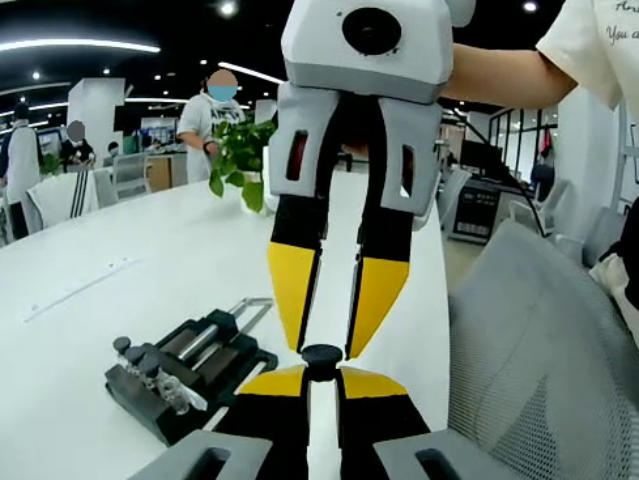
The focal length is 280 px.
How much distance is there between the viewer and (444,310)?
1.286 ft

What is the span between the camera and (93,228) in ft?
2.139

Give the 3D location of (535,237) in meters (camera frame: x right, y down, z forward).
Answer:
(0.290, -0.006, 0.290)

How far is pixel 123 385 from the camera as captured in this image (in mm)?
171

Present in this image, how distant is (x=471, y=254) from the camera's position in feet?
7.992

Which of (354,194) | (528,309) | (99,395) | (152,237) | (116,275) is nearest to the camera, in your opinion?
(99,395)

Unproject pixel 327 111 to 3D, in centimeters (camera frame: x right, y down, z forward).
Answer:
(0.4, -6.4, 12.8)

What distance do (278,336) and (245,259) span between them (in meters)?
0.236

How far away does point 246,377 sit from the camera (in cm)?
25.4

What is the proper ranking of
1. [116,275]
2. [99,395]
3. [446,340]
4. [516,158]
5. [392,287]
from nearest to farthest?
[392,287]
[99,395]
[446,340]
[116,275]
[516,158]

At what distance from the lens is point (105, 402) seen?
18.1cm

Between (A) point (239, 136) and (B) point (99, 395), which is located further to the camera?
(A) point (239, 136)

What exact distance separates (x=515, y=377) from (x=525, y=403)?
34 millimetres

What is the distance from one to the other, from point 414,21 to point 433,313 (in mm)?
388

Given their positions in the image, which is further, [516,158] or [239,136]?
[516,158]

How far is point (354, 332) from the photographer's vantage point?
0.382 ft

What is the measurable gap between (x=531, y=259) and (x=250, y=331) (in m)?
0.373

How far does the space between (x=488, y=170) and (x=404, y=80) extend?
339.1 centimetres

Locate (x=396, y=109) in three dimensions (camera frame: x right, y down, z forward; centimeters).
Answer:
(3.8, -6.5, 12.4)

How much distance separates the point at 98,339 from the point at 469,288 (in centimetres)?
54.5

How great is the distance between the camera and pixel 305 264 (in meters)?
0.120

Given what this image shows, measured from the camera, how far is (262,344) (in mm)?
308

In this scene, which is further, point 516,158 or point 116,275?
point 516,158
